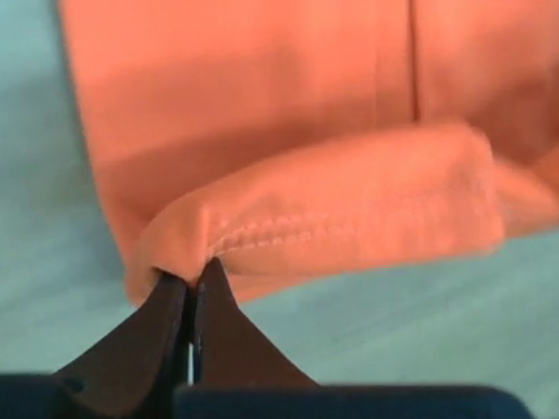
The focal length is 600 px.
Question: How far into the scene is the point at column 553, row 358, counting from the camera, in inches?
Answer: 12.9

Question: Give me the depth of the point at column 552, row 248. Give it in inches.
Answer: 11.7

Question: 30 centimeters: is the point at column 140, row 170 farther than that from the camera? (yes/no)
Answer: no

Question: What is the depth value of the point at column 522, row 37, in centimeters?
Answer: 23.6

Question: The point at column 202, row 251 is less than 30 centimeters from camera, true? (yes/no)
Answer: yes

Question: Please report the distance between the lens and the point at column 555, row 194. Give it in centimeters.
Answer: 19.6

